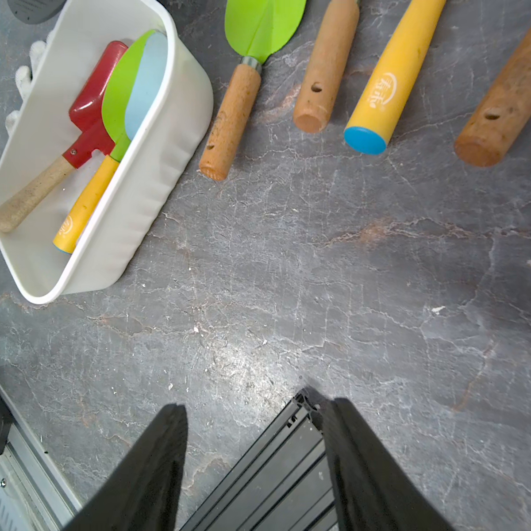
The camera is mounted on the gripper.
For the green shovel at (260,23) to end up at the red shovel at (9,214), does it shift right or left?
Left

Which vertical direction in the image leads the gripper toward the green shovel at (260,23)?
Up

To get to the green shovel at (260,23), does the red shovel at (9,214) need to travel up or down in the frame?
Up

